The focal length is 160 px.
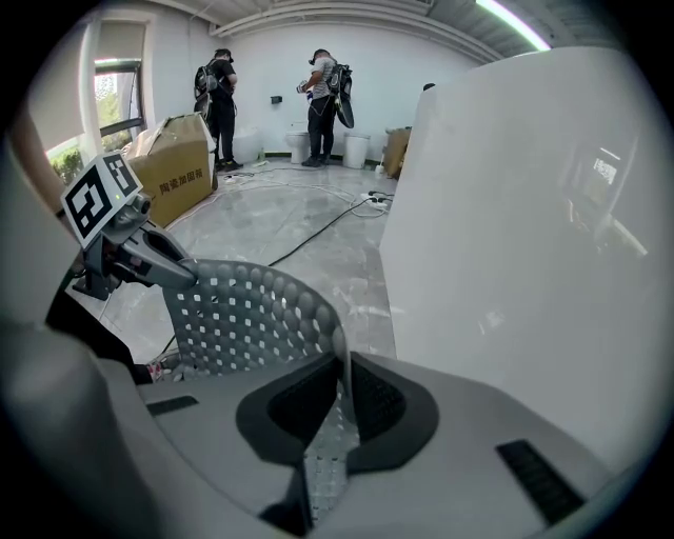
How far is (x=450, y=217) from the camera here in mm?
236

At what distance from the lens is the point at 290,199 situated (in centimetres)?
95.8

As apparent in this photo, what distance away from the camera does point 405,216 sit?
0.44 meters

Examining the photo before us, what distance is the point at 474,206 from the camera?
178 millimetres

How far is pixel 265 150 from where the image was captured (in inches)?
86.62

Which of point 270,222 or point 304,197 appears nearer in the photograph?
point 270,222

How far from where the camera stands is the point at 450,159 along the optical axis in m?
0.22

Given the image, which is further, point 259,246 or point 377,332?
point 259,246

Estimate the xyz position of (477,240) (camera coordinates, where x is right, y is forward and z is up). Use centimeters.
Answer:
(18.8, 17.4, 4.5)

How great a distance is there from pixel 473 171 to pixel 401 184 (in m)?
0.34

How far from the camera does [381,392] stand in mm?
68

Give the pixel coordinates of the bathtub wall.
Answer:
[526, 242]

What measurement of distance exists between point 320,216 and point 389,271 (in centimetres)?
50.9

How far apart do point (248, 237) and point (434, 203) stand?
697 mm

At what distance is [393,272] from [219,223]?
859 millimetres

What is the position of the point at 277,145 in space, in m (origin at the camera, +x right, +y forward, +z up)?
(-1.059, 2.173, 2.170)

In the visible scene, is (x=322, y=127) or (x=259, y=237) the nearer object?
(x=259, y=237)

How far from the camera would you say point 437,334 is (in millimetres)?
238
